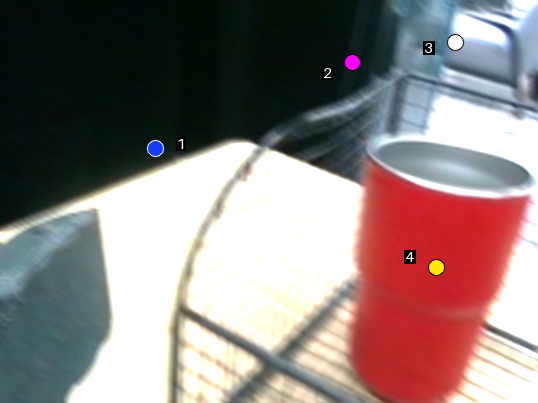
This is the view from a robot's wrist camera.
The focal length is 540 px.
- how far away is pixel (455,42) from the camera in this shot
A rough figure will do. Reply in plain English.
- That's 10 ft.
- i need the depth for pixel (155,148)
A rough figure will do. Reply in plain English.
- Pixel (155,148) sits about 5 ft away.
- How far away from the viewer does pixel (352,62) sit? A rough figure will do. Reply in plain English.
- Roughly 4 ft from the viewpoint.
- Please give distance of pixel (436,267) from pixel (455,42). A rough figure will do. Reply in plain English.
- Approximately 10 ft.
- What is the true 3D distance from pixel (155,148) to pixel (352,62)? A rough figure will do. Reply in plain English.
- 2 ft or so.
